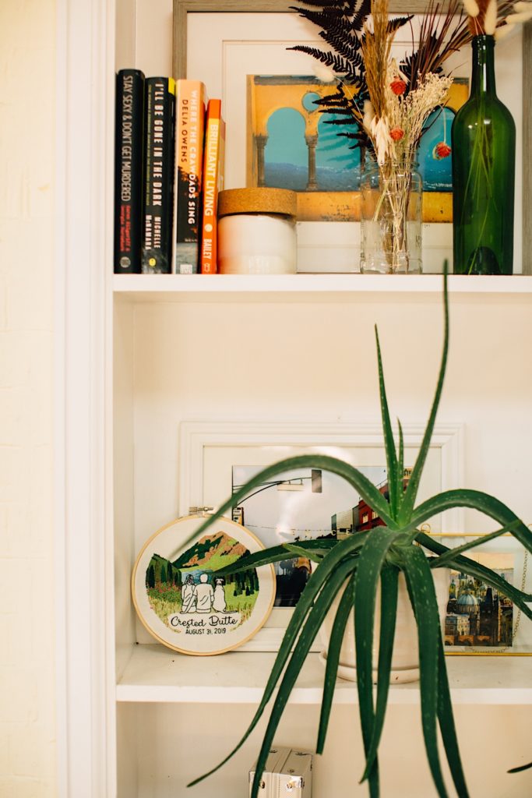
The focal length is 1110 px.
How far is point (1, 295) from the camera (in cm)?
126.6
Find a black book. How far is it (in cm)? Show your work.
Pixel: (128, 170)
Opposite edges: (127, 272), (130, 69)
Size in pixels = sqrt((130 - 127)^2 + (272 - 69)^2) = 203 px
Real size ≈ 23.2 cm
Distance = focal length * real size / size in pixels = 1110 * 23.2 / 203 = 126.9 cm
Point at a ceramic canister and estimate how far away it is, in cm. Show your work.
Pixel: (257, 231)
Opposite edges: (255, 273), (258, 188)
Size in pixels = sqrt((258 - 255)^2 + (273 - 188)^2) = 85 px
Real size ≈ 10.0 cm
Distance = focal length * real size / size in pixels = 1110 * 10.0 / 85 = 130.6 cm
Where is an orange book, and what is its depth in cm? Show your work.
Pixel: (188, 174)
Opposite edges: (185, 273), (190, 79)
Size in pixels = sqrt((190 - 185)^2 + (273 - 79)^2) = 194 px
Real size ≈ 22.4 cm
Distance = focal length * real size / size in pixels = 1110 * 22.4 / 194 = 128.2 cm
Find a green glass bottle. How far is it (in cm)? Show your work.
Pixel: (483, 174)
Opposite edges: (483, 35), (483, 272)
Size in pixels = 272 - 35 = 237 px
Real size ≈ 28.2 cm
Distance = focal length * real size / size in pixels = 1110 * 28.2 / 237 = 132.1 cm
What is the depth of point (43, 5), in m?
1.257
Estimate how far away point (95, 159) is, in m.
1.238
